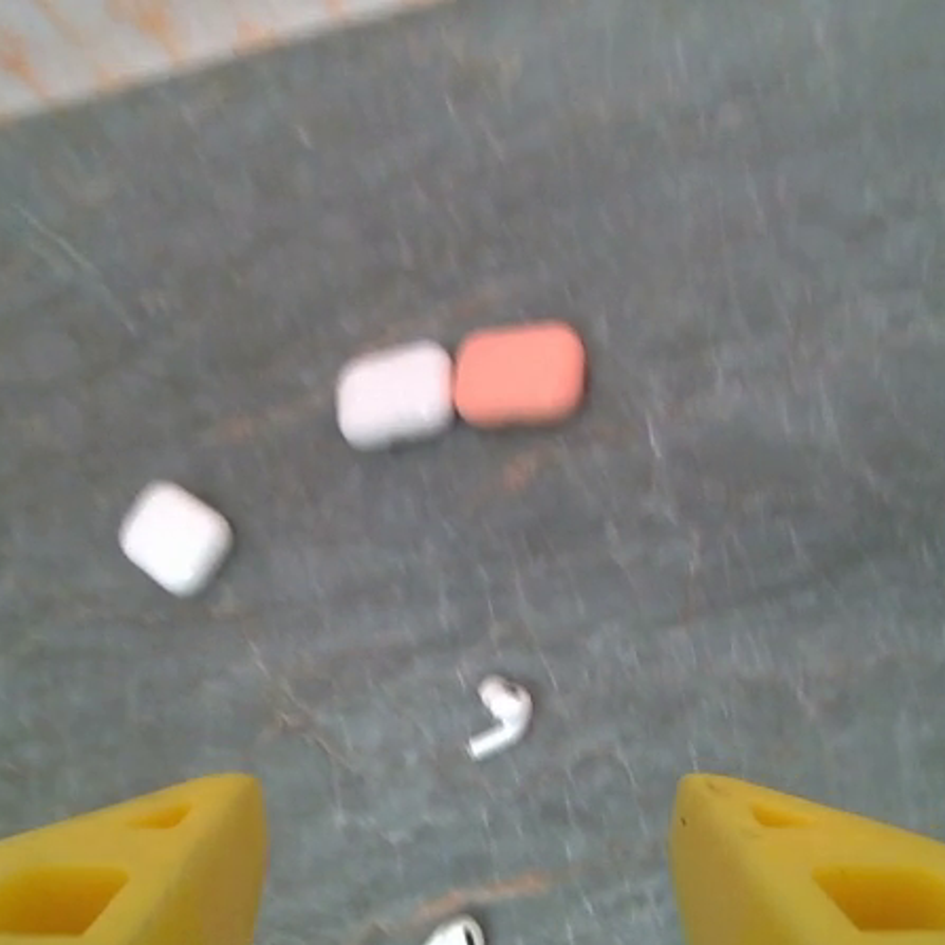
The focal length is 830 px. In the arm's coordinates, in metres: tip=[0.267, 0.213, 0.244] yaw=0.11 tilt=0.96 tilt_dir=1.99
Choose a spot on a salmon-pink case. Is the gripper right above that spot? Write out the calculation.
Salmon-pink case: pixel (519, 373)
Spot straight below the gripper: (726, 864)
Gap right in the image ~ -0.061 m
Gap up in the image ~ 0.201 m
Image right, in the arm's axes = (cos(yaw), sin(yaw)) = (cos(0.11), sin(0.11)) = (0.994, 0.110)
Image up, in the arm's axes = (-sin(yaw), cos(yaw)) = (-0.110, 0.994)
Move = gap right * image right + gap up * image up = -0.061 * (0.994, 0.110) + 0.201 * (-0.110, 0.994) = (-0.083, 0.193) m
New position = tip + move = (0.267, 0.213) + (-0.083, 0.193) = (0.184, 0.406) m
Distance to move = sqrt((-0.083)**2 + 0.193**2) = 0.210 m
Lined up (within 0.02 m)? 0.210 >= 0.02, so no
